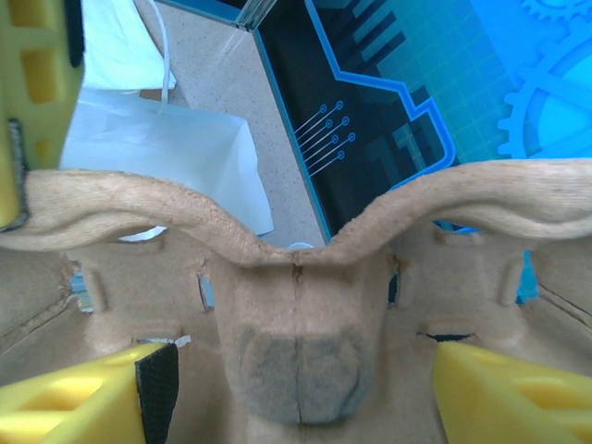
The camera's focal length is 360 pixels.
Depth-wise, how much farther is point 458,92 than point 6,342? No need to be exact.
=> 0.46 m
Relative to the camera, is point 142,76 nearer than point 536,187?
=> no
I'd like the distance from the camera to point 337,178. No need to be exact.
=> 0.75 m
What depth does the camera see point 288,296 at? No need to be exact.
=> 0.08 m
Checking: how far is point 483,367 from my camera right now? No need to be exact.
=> 0.07 m
